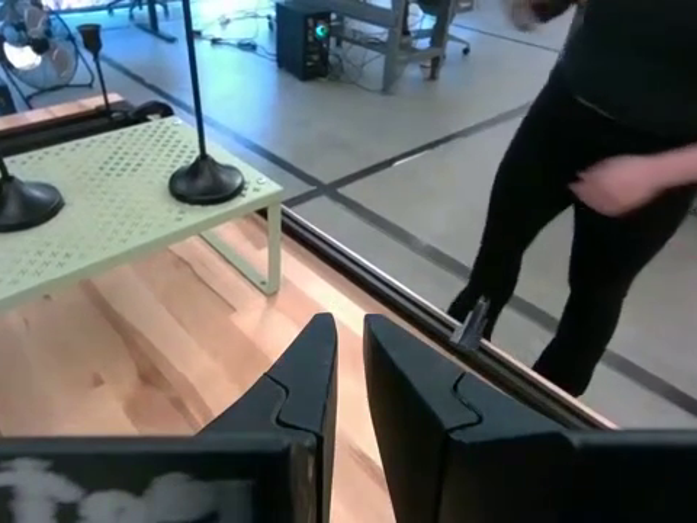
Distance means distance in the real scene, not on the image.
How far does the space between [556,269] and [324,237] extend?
1.656 m

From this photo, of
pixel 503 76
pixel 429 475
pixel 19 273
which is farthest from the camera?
pixel 503 76

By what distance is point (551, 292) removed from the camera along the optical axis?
1879 millimetres

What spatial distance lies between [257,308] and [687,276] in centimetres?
214.7

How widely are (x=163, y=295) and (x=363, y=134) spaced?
2523 millimetres

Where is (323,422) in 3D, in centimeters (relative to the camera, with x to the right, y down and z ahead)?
(-0.3, 2.1, 6.3)

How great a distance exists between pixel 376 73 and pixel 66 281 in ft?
12.005

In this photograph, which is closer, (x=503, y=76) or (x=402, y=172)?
(x=402, y=172)

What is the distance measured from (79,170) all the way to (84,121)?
1.541 feet

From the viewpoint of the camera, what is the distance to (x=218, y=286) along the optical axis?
52.4 cm

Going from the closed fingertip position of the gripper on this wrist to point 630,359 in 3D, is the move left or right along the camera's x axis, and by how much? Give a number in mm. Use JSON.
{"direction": "right", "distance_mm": 944}

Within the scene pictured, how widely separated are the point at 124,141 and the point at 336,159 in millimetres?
2165

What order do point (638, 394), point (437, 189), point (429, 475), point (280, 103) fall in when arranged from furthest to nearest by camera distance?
point (280, 103)
point (437, 189)
point (638, 394)
point (429, 475)

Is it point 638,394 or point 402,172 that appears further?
point 402,172

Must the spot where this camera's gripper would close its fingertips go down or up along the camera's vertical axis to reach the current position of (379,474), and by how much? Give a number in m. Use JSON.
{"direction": "down", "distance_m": 0.151}

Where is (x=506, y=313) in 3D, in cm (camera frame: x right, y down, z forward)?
(57.2, 18.8, 176.9)

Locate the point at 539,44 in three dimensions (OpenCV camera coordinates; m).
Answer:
(1.781, -2.036, 4.519)

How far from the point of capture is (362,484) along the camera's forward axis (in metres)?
0.367

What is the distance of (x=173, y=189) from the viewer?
1.339 feet

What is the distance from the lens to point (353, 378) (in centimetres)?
44.6

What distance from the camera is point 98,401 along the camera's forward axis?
1.300 ft

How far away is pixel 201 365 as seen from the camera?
0.438 metres

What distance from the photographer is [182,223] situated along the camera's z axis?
14.97 inches

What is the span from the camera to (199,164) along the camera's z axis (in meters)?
0.412

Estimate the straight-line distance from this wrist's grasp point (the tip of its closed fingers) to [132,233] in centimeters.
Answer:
31.1

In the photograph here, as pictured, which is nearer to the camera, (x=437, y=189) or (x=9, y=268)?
(x=9, y=268)

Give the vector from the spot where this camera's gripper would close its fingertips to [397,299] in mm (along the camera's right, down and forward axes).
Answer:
(49, 23, 408)
